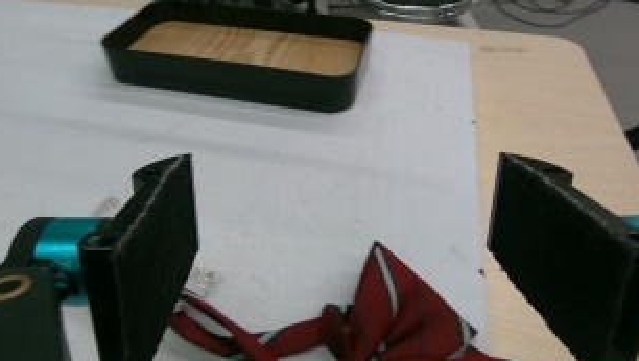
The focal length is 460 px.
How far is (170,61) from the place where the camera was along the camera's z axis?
0.320m

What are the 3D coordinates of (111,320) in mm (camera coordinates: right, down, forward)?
(-32, 21, 68)

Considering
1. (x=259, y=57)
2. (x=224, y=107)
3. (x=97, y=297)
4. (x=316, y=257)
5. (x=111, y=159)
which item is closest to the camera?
(x=97, y=297)

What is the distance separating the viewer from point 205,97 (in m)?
0.332

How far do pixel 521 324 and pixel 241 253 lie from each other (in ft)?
0.454

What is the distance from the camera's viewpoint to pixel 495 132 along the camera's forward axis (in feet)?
1.104

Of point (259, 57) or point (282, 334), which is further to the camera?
point (259, 57)

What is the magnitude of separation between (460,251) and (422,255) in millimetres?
20

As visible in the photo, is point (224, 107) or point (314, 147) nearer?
point (314, 147)

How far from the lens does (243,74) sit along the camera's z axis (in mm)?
313

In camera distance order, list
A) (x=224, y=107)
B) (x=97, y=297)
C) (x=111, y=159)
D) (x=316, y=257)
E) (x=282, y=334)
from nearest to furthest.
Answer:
(x=97, y=297) → (x=282, y=334) → (x=316, y=257) → (x=111, y=159) → (x=224, y=107)

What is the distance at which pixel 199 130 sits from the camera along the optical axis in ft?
0.991

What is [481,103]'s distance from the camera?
36.4cm

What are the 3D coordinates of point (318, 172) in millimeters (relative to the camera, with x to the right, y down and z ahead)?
(-1, -5, 275)

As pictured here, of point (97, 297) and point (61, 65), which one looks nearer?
point (97, 297)

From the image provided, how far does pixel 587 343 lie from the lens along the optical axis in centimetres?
7.9

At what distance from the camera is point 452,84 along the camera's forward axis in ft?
1.152

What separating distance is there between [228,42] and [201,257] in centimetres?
21.4

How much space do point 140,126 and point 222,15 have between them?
0.145 m

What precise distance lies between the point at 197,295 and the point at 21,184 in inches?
5.55

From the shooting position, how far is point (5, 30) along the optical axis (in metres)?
0.415

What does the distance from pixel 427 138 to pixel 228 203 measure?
136 millimetres

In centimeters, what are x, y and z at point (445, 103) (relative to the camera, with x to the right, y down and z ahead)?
(9.1, -5.6, 33.1)
